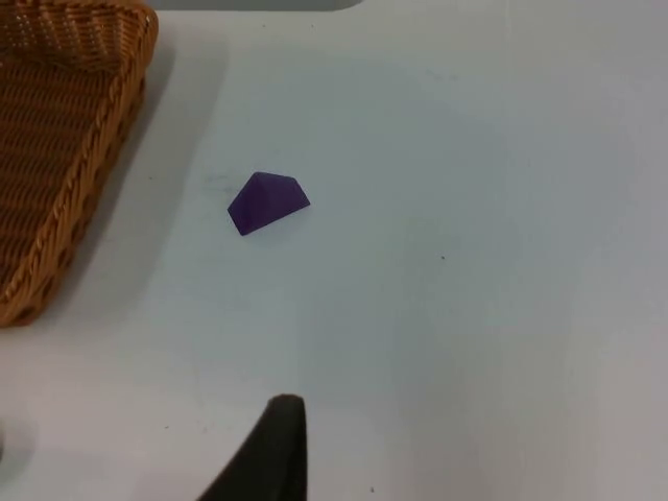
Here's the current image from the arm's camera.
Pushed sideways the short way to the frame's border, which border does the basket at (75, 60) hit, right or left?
left
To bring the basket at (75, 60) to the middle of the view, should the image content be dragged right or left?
right
